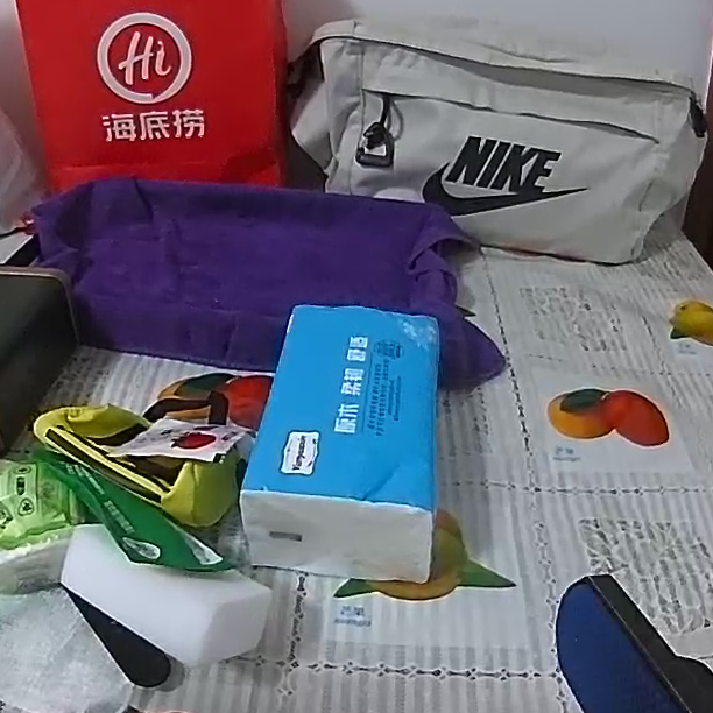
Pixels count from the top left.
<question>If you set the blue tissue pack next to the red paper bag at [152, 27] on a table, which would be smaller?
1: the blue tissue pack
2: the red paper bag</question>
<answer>1: the blue tissue pack</answer>
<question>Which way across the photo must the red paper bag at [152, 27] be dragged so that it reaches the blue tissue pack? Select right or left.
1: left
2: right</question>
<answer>2: right</answer>
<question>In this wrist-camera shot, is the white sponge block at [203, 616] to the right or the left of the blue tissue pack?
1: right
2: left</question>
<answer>2: left</answer>
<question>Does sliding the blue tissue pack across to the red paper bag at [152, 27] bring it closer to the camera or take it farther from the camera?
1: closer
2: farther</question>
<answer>2: farther</answer>
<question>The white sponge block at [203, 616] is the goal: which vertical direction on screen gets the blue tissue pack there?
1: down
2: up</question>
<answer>1: down</answer>
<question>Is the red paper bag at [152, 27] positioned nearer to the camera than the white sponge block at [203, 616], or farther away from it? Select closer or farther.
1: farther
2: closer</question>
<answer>1: farther</answer>
